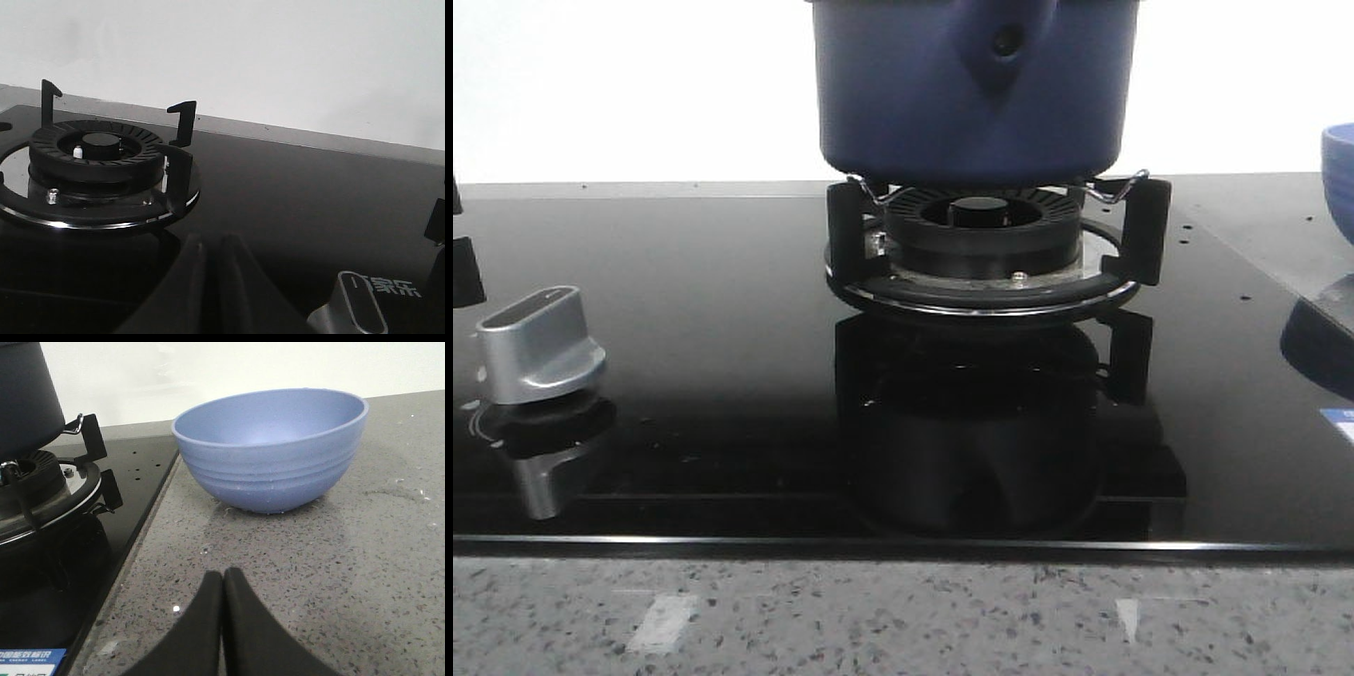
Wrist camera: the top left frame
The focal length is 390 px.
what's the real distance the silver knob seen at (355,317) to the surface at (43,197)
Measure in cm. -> 21.4
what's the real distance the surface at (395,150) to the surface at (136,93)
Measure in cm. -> 39.2
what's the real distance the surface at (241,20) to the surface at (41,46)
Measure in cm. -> 29.4
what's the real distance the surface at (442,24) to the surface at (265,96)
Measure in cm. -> 26.5
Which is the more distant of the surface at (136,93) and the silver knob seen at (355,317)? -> surface at (136,93)
